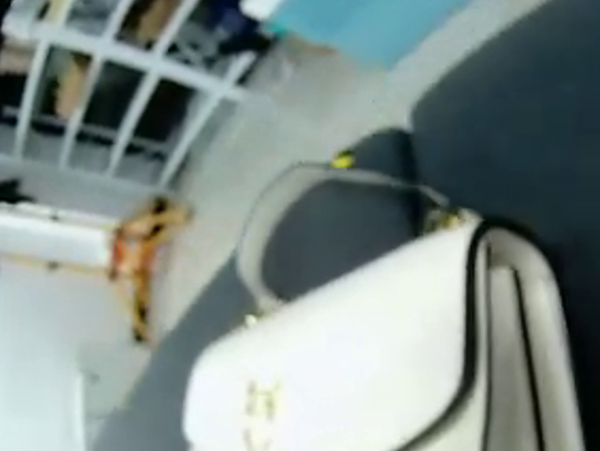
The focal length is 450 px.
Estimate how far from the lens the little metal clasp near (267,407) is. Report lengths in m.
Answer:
Its depth is about 0.179 m.
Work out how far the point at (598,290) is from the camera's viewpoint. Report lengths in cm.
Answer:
Maybe 12.5 cm.
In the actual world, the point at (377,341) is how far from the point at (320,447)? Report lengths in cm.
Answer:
Roughly 4.6 cm in a straight line.
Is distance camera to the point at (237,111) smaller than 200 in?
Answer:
Yes
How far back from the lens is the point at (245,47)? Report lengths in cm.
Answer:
Maybe 284.4 cm.
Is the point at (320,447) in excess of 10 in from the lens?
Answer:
No
